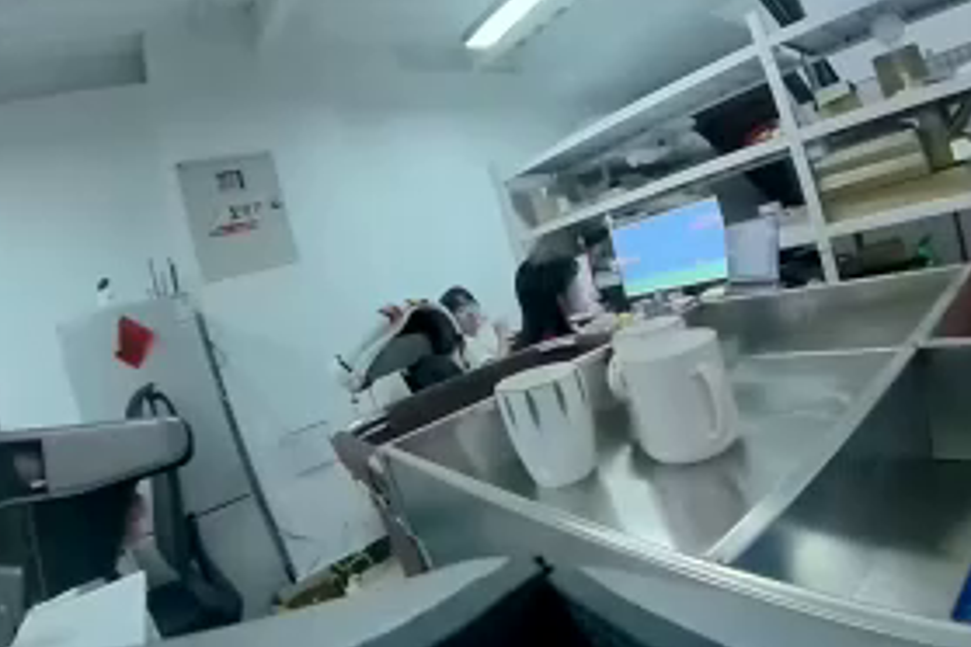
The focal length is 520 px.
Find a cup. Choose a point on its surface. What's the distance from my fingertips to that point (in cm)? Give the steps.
Where the fingertips would meet: at (511, 554), depth ≈ 10.7 cm
Cup: at (544, 408), depth ≈ 44.3 cm
Forward = object depth - fingertip depth = 44.3 - 10.7 = 33.6 cm
Right of the fingertips ≈ 0.8 cm
Down from the fingertips ≈ 3.3 cm
Distance = √(forward² + right² + down²) = √(33.6² + 0.8² + 3.3²) = 33.8 cm
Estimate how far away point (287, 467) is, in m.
2.26
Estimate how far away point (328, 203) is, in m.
2.60
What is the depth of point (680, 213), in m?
2.21
